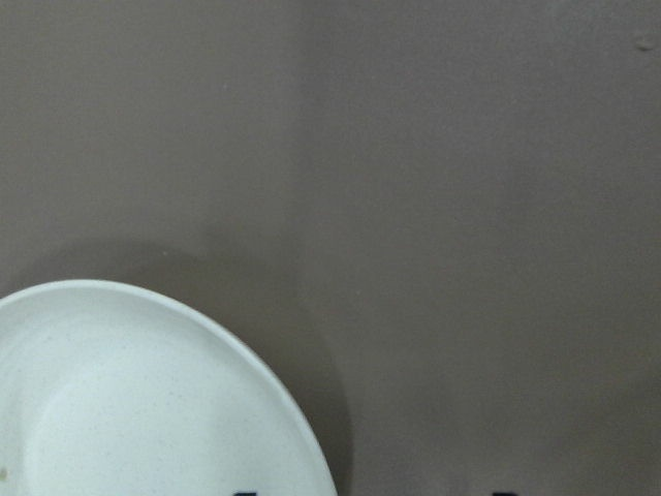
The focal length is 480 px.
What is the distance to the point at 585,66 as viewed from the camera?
6.36 inches

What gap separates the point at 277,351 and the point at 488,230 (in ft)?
0.316

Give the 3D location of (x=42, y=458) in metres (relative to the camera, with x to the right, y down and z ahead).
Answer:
(-0.134, 0.099, 0.221)

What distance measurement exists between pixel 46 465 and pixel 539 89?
10.37 inches

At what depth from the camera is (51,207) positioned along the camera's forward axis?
0.712 ft

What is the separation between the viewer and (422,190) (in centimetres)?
17.8

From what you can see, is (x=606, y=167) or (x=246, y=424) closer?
(x=606, y=167)

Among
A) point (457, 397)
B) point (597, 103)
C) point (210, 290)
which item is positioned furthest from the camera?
point (210, 290)

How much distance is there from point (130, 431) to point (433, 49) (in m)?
0.200

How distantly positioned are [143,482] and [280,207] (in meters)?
0.135

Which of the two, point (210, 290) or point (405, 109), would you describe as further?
point (210, 290)

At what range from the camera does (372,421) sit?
0.625 ft

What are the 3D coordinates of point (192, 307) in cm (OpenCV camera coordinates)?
(-6.0, 2.6, 20.5)

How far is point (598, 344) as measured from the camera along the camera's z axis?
168 mm

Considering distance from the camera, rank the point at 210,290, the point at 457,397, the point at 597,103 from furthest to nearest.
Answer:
the point at 210,290, the point at 457,397, the point at 597,103

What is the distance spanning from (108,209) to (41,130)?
0.159 ft

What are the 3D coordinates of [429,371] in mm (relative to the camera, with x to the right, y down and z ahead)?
(37, 48, 184)

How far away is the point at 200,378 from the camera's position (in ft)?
0.650

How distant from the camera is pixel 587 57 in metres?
0.161

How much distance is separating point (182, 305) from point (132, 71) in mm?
101

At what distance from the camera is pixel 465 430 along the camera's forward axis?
18.2 centimetres

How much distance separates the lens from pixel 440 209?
6.96 inches

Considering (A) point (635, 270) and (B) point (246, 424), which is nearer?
(A) point (635, 270)
